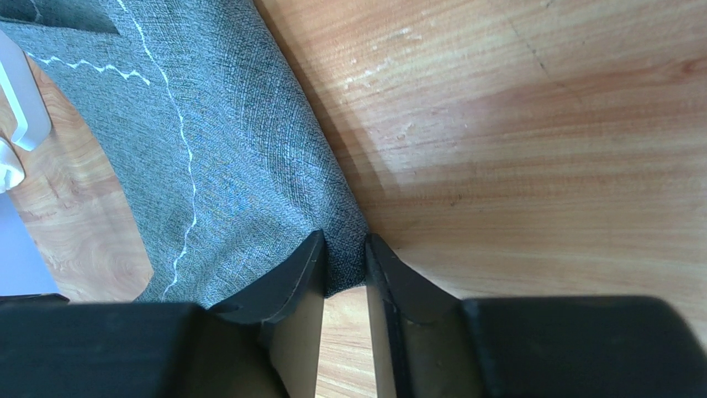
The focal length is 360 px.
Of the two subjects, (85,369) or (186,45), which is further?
(186,45)

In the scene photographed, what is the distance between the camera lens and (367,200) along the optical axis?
0.480 feet

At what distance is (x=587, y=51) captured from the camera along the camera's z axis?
87 mm

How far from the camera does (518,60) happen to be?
9.6 centimetres

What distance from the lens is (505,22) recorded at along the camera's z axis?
0.312 ft

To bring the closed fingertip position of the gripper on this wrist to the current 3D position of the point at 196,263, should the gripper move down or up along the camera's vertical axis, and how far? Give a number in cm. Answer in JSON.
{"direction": "down", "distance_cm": 2.5}

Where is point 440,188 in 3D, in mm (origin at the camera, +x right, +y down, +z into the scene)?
(32, -3, 124)

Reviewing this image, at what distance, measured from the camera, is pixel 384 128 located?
0.129m

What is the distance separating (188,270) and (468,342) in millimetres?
234

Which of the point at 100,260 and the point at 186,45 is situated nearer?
the point at 186,45

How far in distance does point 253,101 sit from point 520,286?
0.121 metres

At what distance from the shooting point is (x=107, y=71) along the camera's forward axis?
214 mm

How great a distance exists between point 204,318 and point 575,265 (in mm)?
109

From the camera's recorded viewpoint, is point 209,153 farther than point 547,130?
Yes

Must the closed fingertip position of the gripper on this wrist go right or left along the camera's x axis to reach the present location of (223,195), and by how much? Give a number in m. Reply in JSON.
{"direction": "left", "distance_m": 0.067}

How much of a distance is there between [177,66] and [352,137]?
0.099 meters

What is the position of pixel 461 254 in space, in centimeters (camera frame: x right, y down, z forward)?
(4.1, 2.0, 12.9)

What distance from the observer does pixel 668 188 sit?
87 mm

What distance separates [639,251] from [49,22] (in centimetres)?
33.4

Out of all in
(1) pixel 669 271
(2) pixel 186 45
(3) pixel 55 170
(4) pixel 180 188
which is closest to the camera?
(1) pixel 669 271

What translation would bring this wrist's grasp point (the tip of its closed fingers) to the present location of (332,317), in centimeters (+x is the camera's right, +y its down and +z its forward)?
(-0.8, 4.6, 3.9)

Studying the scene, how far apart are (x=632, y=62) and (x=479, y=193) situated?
51 mm

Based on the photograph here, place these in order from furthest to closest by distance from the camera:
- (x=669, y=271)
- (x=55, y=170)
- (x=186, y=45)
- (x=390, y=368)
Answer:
(x=55, y=170), (x=186, y=45), (x=669, y=271), (x=390, y=368)

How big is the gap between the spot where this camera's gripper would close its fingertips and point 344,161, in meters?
0.032

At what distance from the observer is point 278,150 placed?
0.145 m

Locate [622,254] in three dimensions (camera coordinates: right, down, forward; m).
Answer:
(0.076, 0.016, 0.098)

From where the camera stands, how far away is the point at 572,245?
0.105 m
